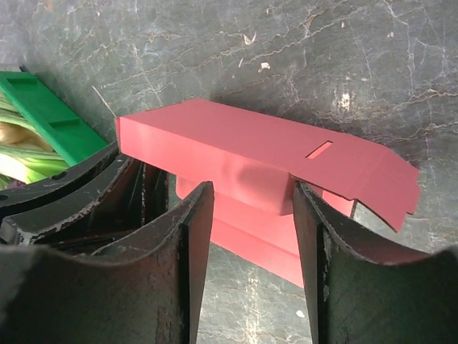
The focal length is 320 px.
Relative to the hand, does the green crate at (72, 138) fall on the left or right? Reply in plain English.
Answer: I'm going with left.
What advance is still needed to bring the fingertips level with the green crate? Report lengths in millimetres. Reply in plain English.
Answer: Roughly 162 mm.
